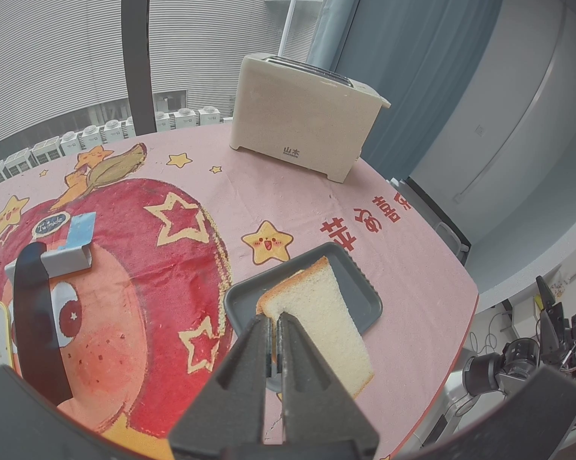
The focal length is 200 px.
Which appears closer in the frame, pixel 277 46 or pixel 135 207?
pixel 135 207

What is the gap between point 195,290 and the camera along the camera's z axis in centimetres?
17.9

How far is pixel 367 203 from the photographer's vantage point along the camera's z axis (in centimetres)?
34.4

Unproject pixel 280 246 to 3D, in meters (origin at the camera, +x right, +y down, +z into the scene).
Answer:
(-0.009, 0.021, 0.239)

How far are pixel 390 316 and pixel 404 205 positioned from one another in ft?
0.814

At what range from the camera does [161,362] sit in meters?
0.132

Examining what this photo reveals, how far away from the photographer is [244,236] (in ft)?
0.765

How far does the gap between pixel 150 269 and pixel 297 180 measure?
0.252m

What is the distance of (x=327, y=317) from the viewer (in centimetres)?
9.0

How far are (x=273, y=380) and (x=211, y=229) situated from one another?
0.173m

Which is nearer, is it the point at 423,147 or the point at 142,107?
the point at 142,107

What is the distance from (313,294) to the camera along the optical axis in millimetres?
92

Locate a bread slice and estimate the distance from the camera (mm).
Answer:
[321,312], 90 mm

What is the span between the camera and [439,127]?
1.365 meters

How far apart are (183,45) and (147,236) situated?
592mm

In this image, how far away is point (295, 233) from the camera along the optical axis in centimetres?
25.9

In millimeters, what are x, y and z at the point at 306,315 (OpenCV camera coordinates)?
(9, 39, 87)

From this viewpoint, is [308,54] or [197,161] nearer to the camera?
[197,161]
